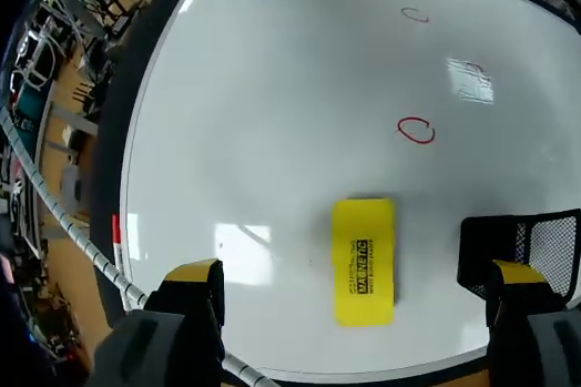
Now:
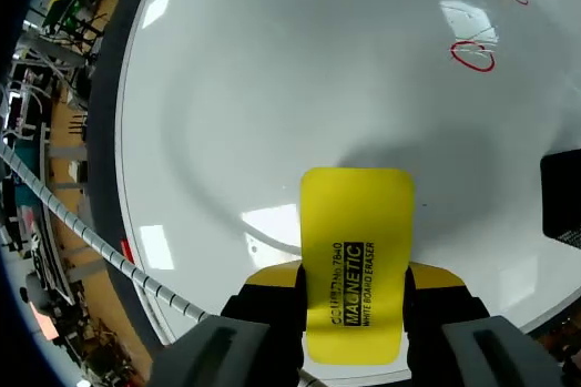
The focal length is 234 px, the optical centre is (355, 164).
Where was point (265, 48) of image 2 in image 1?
[259, 97]
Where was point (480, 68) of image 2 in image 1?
[419, 140]
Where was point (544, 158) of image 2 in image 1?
[467, 219]
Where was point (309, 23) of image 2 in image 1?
[295, 85]
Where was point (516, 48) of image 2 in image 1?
[461, 124]
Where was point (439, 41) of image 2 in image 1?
[390, 115]
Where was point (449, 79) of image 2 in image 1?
[389, 147]
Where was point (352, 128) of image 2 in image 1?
[306, 173]
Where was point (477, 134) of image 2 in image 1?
[403, 193]
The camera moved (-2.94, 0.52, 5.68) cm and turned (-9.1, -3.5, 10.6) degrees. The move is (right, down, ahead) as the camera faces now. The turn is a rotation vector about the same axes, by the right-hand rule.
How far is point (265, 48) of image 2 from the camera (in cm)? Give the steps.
In image 1: (259, 97)
Lens distortion: too large to triangulate
Depth ~ 15.2 cm
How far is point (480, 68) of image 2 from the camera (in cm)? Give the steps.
In image 1: (419, 140)
Lens distortion: too large to triangulate
Depth ~ 15.0 cm
